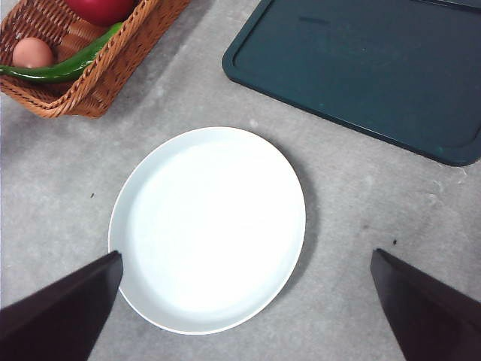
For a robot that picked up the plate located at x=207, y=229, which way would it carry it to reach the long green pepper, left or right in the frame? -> Left
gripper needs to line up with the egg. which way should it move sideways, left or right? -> Left
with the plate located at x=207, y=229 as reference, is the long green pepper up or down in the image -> Up
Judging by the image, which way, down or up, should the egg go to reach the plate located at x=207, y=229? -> Down
